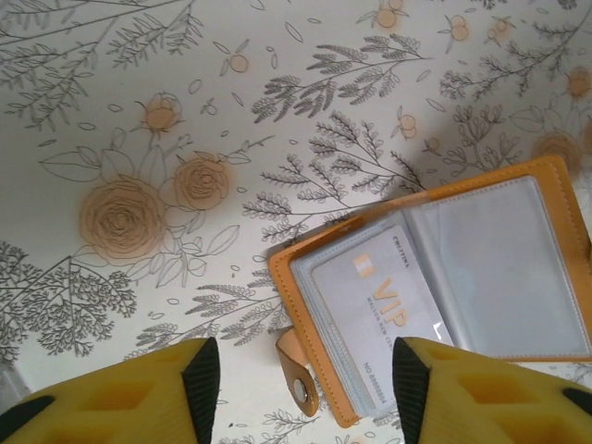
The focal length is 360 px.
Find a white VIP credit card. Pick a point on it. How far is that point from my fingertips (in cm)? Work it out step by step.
Where the fingertips would meet: at (306, 354), depth ≈ 9.4 cm
White VIP credit card: at (373, 287), depth ≈ 19.1 cm
Ahead = object depth − fingertip depth = 19.1 − 9.4 = 9.7 cm
Right of the fingertips ≈ 3.7 cm
Down from the fingertips ≈ 0.0 cm
Distance = √(ahead² + right² + down²) = √(9.7² + 3.7² + 0.0²) = 10.4 cm
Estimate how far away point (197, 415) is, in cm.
7.6
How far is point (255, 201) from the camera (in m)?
0.19
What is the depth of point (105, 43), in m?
0.17
